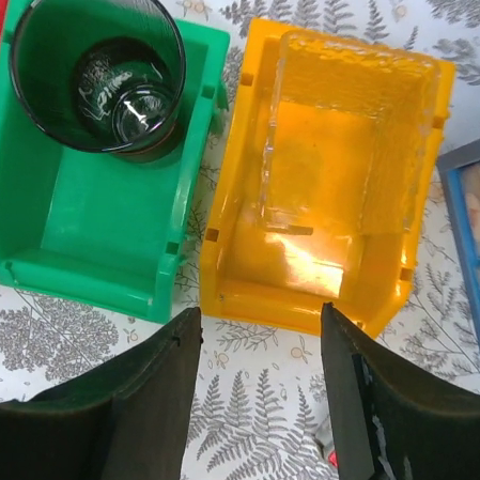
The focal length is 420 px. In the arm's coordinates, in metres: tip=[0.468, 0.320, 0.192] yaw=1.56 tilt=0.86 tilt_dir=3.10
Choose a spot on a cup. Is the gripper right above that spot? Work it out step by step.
Cup: pixel (98, 64)
Going straight down, the gripper lands at: (256, 286)
Error right in the picture: about -0.092 m
Error up in the picture: about 0.132 m
Picture right, in the arm's axes = (cos(yaw), sin(yaw)) = (cos(1.56), sin(1.56)) = (0.011, 1.000)
Picture up, in the arm's axes = (-sin(yaw), cos(yaw)) = (-1.000, 0.011)
Move = error right * picture right + error up * picture up = -0.092 * (0.011, 1.000) + 0.132 * (-1.000, 0.011) = (-0.133, -0.091) m
Goal = tip + move = (0.468, 0.320) + (-0.133, -0.091) = (0.335, 0.229) m
Distance to move = sqrt((-0.133)^2 + (-0.091)^2) = 0.161 m
Lined up (within 0.02 m)? 0.161 >= 0.02, so no
